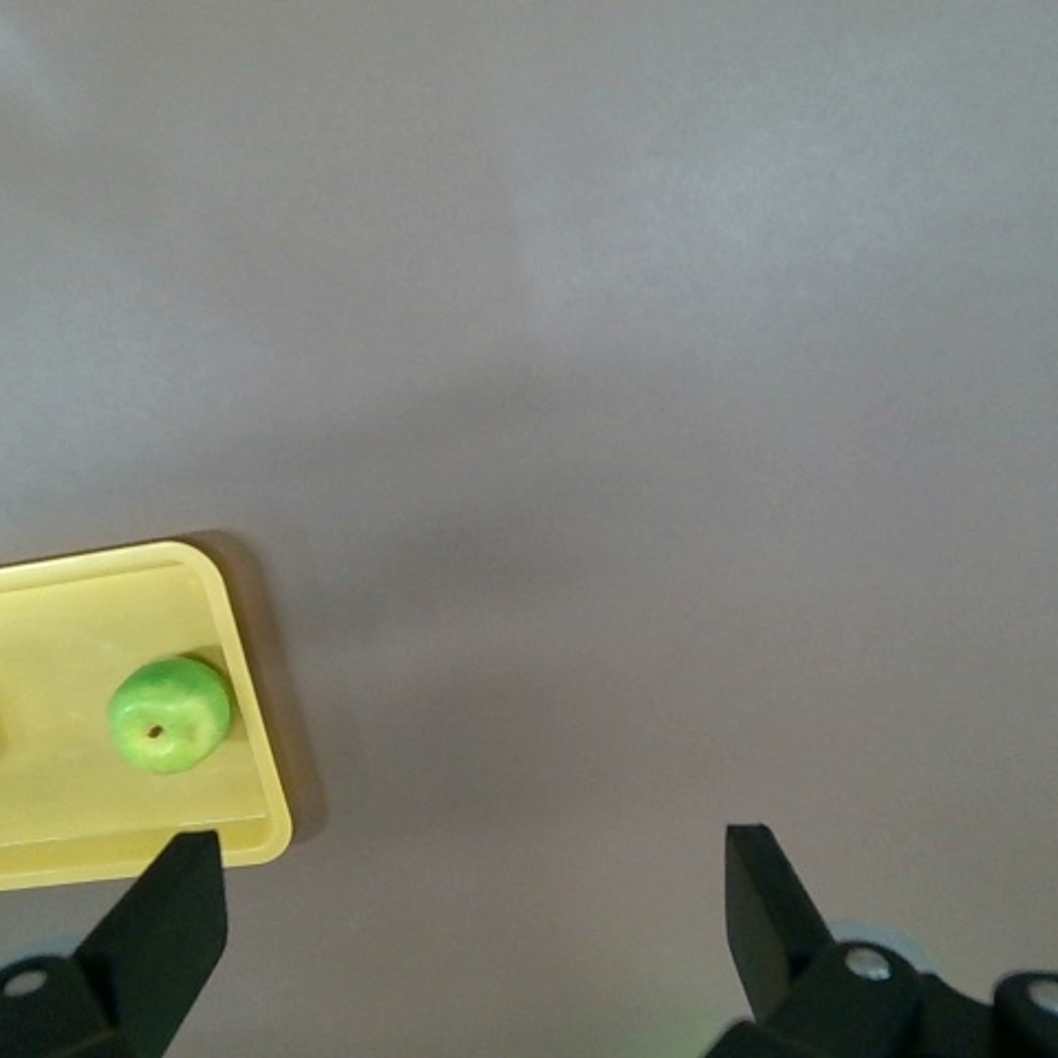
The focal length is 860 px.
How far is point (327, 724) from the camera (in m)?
0.653
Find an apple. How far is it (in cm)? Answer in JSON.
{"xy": [170, 715], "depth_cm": 58.6}
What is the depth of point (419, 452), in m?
0.588
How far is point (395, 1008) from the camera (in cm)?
72.4
